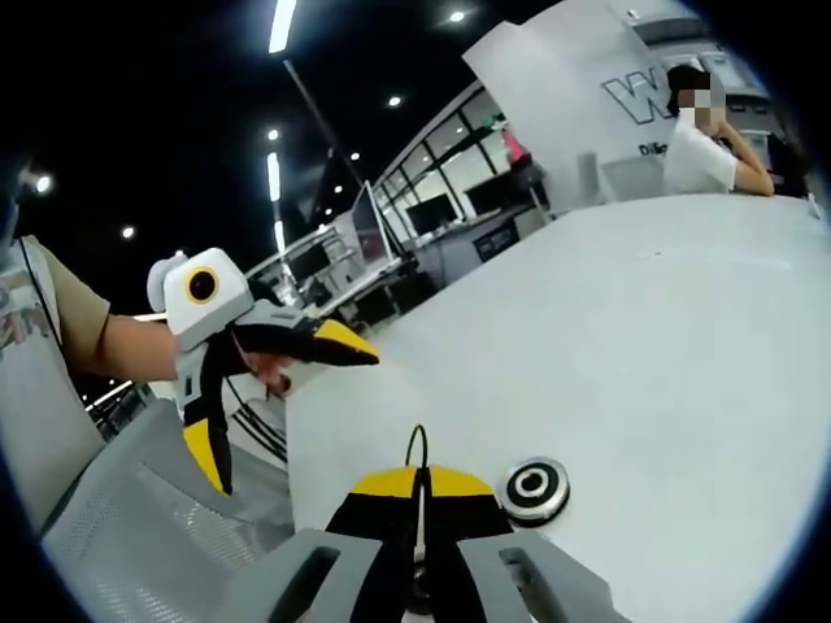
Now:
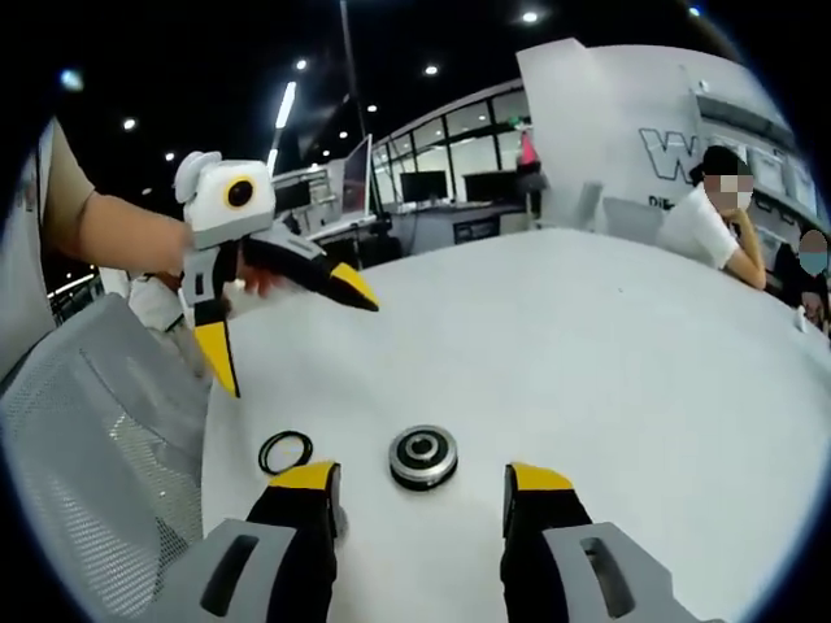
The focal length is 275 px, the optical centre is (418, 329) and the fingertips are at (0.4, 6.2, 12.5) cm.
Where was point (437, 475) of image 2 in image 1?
[553, 507]
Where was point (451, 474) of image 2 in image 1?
[565, 503]
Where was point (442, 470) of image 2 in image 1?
[557, 502]
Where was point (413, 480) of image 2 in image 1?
[530, 519]
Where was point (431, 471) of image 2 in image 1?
[547, 506]
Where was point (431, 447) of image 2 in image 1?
[541, 480]
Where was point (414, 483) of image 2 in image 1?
[531, 521]
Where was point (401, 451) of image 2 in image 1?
[512, 491]
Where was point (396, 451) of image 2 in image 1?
[506, 493]
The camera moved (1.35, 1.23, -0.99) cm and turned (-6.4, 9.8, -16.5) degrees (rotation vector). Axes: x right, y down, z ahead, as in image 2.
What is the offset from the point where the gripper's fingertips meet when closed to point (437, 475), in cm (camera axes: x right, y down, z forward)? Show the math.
In image 1: (553, 507)
Lens distortion: too large to triangulate
Estimated depth ≈ 14.3 cm
Right of the camera ≈ 1.1 cm
Down from the camera ≈ 8.4 cm
Offset = (right, down, depth) − fingertips = (1.1, 8.4, 14.3) − (0.4, 6.2, 12.5) = (0.7, 2.2, 1.8) cm
Between the fingers? no
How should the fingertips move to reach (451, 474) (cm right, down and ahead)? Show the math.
In image 1: (565, 503)
Lens distortion: too large to triangulate
Estimated depth ≈ 15.3 cm
Right of the camera ≈ 2.0 cm
Down from the camera ≈ 9.0 cm
Offset = (right, down, depth) − fingertips = (2.0, 9.0, 15.3) − (0.4, 6.2, 12.5) = (1.6, 2.8, 2.8) cm
Between the fingers? no
